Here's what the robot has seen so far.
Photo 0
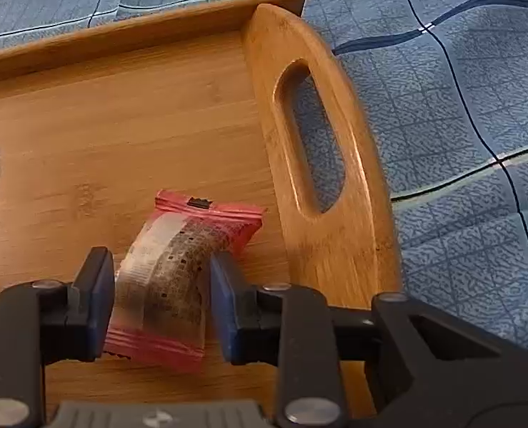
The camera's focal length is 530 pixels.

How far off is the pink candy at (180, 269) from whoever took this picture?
0.169 metres
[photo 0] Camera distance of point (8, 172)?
0.244 metres
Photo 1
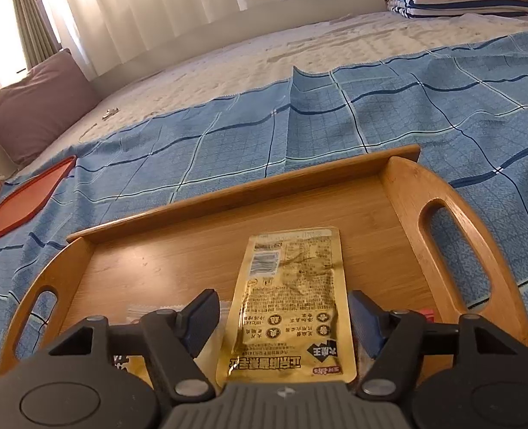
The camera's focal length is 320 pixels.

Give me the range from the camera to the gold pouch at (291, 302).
0.171 metres
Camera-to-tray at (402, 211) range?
0.215 metres
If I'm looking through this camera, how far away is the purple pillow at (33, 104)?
1.103 metres
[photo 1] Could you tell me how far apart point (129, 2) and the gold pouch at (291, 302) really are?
1.645 metres
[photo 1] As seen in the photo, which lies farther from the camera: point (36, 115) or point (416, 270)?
point (36, 115)
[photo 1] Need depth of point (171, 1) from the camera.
1.219 metres
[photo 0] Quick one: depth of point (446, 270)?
0.189 metres
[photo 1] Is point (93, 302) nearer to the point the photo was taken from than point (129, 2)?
yes
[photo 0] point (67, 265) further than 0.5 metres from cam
no
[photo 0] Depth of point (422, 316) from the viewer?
0.090 metres
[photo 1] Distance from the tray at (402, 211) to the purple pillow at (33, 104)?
1.527 metres
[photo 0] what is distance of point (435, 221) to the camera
0.202 metres
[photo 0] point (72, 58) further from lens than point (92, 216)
yes
